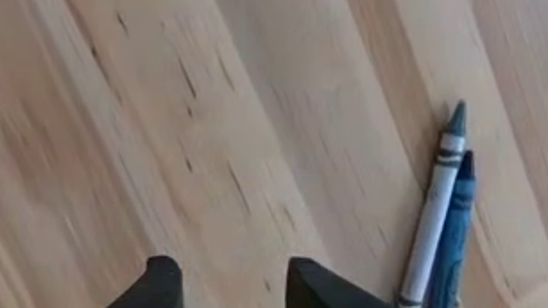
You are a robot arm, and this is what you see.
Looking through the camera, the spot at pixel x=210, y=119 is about 20.9 centimeters away.
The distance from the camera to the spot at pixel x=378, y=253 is 23.7 centimeters.
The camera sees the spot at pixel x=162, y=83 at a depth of 20.2 centimeters.
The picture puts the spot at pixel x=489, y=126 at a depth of 24.3 centimeters.
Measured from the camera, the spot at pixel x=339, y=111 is 22.3 centimeters away.
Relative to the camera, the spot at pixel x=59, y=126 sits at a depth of 19.4 centimeters.
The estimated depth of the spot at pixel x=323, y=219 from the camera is 22.8 centimeters.
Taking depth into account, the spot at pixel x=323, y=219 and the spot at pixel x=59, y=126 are 10.5 centimeters apart.
